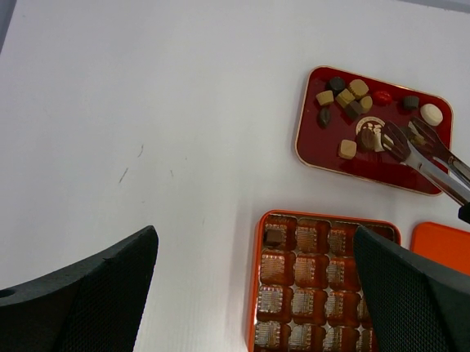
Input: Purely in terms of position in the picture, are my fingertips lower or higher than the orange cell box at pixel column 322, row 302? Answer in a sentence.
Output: The fingertips are higher in the picture.
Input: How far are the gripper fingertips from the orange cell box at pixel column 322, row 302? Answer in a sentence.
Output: The gap between the jaw tips and the orange cell box at pixel column 322, row 302 is about 306 millimetres.
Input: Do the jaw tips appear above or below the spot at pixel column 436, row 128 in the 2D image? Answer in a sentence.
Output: In the 2D image, the jaw tips are below the spot at pixel column 436, row 128.
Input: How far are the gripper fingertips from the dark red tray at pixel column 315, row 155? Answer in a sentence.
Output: The gap between the jaw tips and the dark red tray at pixel column 315, row 155 is about 344 millimetres.
